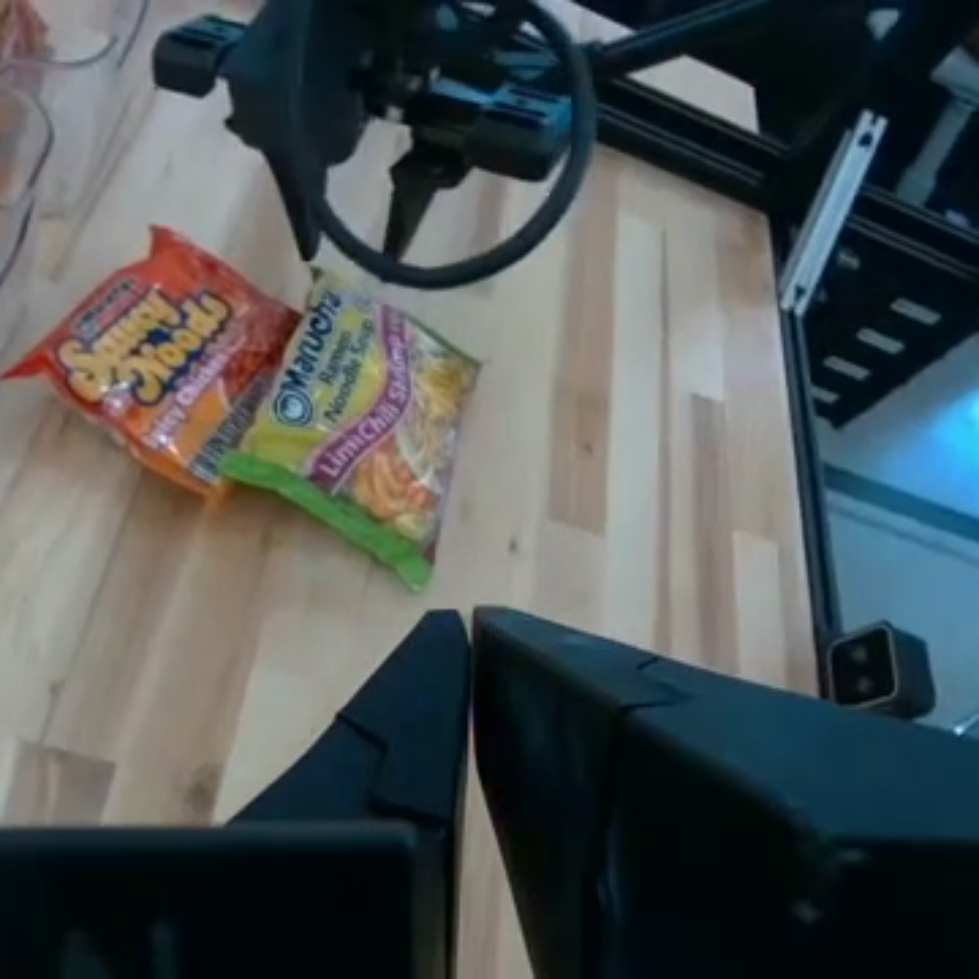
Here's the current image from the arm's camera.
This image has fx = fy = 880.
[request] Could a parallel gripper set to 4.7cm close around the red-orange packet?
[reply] no
